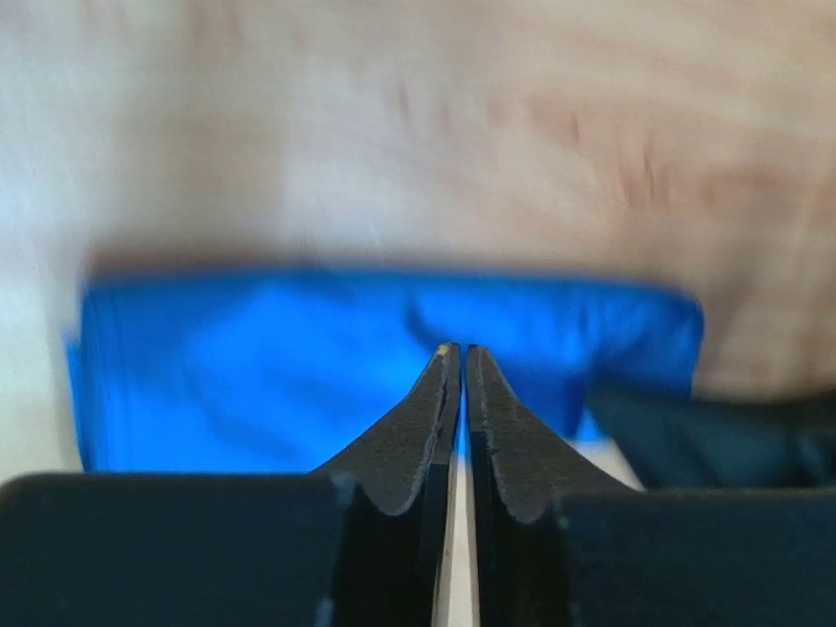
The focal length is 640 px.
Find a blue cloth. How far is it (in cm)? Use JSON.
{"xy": [236, 370], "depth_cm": 21.3}
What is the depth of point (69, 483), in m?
0.03
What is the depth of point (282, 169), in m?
0.20
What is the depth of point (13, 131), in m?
0.16
